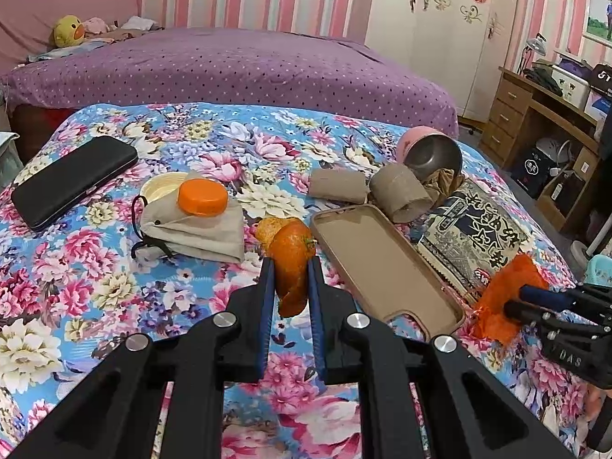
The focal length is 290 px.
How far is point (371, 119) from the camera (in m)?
1.000
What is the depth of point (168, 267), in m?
0.196
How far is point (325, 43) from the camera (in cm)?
174.3
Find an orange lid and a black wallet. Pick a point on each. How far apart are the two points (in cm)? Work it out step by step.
Orange lid: at (202, 197), depth: about 20.9 cm
Black wallet: at (53, 191), depth: about 21.3 cm
Difference in the image plane: about 17.0 cm
Depth difference = 21.3 - 20.9 = 0.4 cm
Straight-line distance = sqrt(difference in the image plane^2 + depth difference^2) = sqrt(17.0^2 + 0.4^2) = 17.0 cm
